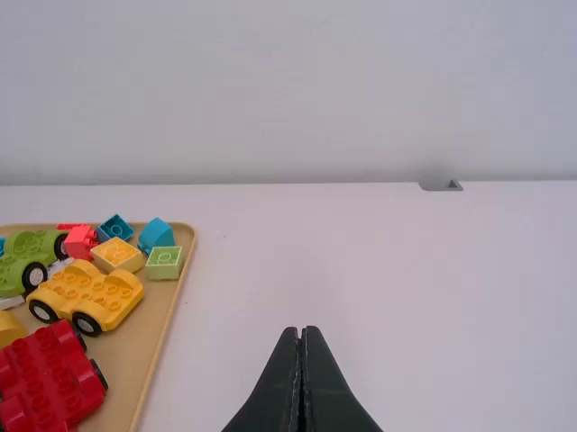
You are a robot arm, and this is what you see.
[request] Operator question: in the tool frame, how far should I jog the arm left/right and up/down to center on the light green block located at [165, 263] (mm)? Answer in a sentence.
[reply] In the end effector's frame, pointing the fingers straight at the light green block located at [165, 263] calls for a shift of 139 millimeters to the left and 133 millimeters down.
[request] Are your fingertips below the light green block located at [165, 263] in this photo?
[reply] Yes.
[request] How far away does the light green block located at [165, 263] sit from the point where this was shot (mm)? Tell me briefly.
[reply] 372 millimeters from the camera.
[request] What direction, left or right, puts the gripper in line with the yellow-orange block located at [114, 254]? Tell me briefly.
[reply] Left for the yellow-orange block located at [114, 254].
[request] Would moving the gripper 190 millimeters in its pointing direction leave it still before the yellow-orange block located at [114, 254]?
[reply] yes
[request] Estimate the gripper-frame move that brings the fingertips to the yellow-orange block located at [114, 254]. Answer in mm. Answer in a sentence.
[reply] It's 196 millimeters to the left, 127 millimeters down and 252 millimeters forward.
